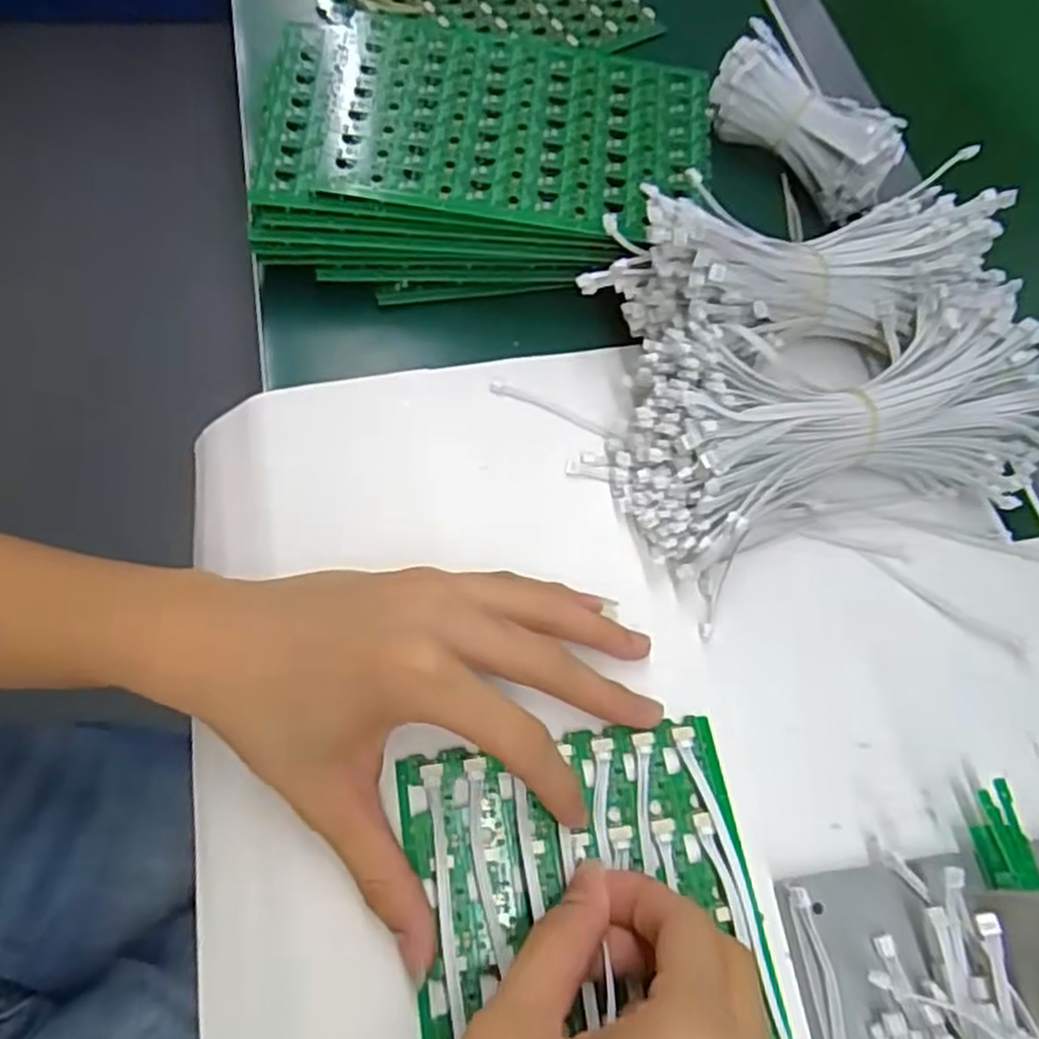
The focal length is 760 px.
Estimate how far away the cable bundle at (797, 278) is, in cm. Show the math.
Endpoints: (577, 278), (995, 241)
True span ≈ 19.3 cm
Apparent span = √((995 − 577)² + (278 − 241)²) = 420 px
Distance = focal length × true span / apparent span = 760 × 19.3 / 420 = 34.9 cm
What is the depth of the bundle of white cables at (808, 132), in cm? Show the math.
Endpoints: (718, 66), (884, 183)
True span ≈ 11.1 cm
Apparent span = √((884 − 718)² + (183 − 66)²) = 203 px
Distance = focal length × true span / apparent span = 760 × 11.1 / 203 = 41.6 cm
